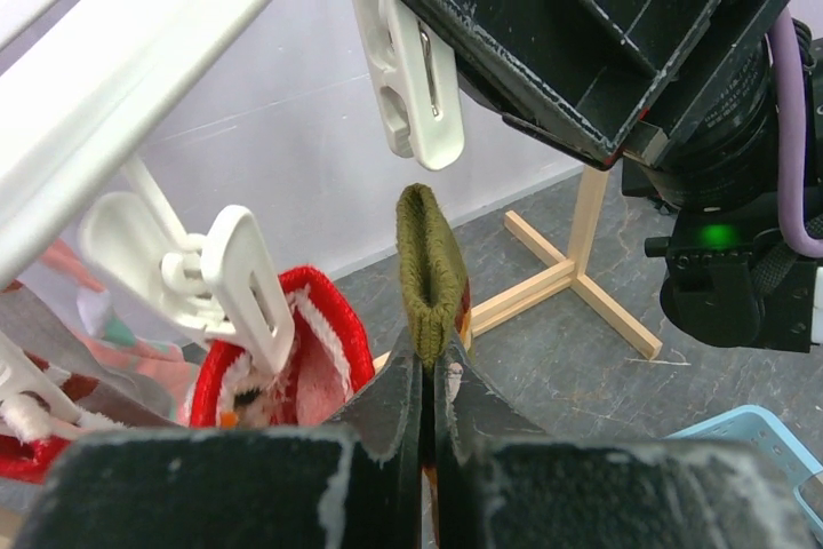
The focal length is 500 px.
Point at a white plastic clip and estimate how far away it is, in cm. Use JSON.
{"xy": [407, 54], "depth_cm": 10.9}
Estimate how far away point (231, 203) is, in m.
0.544
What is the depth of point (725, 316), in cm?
23.0
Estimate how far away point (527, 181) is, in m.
0.756
